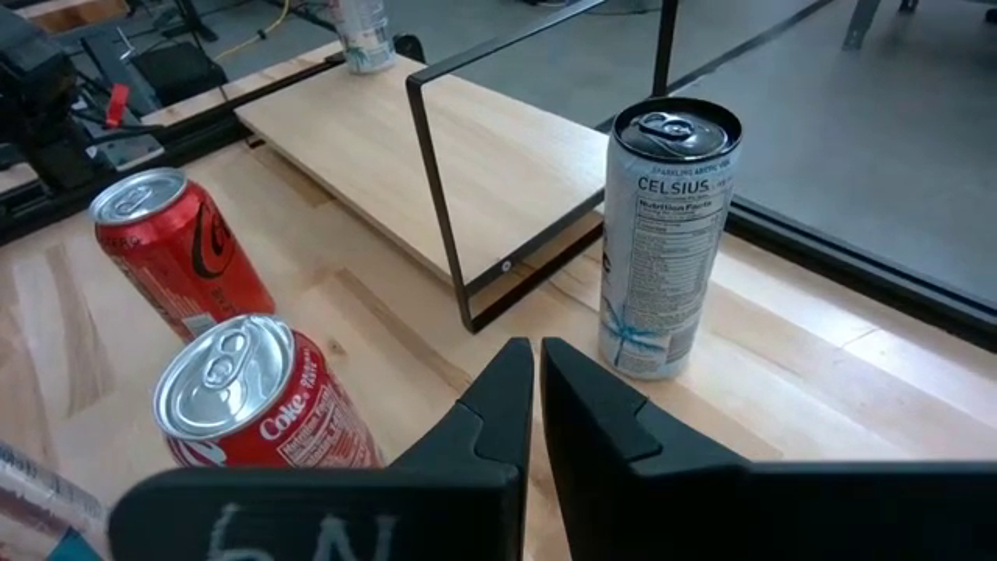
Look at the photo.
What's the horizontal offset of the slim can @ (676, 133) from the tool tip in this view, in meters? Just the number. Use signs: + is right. 0.07
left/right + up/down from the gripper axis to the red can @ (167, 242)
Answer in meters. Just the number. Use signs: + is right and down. -0.20, 0.03
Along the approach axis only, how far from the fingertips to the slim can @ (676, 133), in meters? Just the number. 0.13
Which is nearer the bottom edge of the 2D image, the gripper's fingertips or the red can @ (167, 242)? the gripper's fingertips
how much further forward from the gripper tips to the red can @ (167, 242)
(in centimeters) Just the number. 18
